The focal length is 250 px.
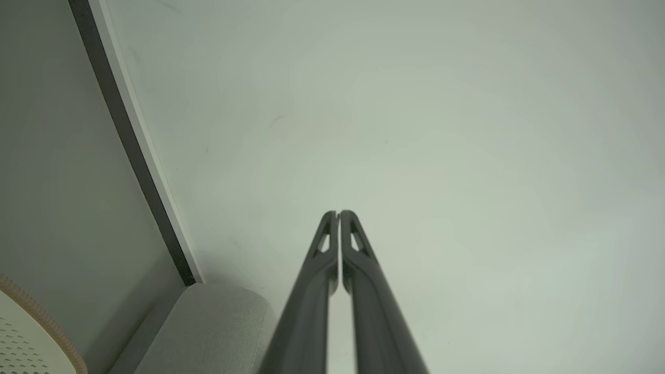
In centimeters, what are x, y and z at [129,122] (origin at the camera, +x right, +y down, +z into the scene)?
(-46.7, -17.7, 56.2)

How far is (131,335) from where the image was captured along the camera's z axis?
0.618 metres

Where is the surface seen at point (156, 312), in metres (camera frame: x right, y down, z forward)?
(-0.443, 0.287, 0.618)

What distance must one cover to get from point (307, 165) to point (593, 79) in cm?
64.2

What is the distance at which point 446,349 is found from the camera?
102.3 cm

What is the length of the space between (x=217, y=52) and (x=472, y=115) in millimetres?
547

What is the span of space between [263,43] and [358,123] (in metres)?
0.248

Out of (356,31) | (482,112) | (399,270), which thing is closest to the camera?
(356,31)

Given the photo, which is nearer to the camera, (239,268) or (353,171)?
(353,171)

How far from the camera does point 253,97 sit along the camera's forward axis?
53.4 centimetres

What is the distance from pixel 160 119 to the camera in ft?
1.851

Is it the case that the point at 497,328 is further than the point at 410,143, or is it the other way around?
the point at 497,328

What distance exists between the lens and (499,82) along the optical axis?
0.505m

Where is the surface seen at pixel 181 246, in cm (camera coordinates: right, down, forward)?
(-45.9, 14.5, 75.8)

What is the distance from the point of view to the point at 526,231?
69.5 cm

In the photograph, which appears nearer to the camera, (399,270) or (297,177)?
(297,177)

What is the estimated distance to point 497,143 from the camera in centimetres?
57.1

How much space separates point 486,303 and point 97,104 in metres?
1.244

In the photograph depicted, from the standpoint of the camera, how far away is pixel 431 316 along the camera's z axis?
2.982 feet

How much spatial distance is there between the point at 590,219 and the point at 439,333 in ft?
2.071

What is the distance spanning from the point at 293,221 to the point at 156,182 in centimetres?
36.9

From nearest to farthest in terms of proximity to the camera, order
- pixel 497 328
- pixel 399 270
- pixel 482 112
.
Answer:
pixel 482 112, pixel 399 270, pixel 497 328

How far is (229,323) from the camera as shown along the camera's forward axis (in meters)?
0.593
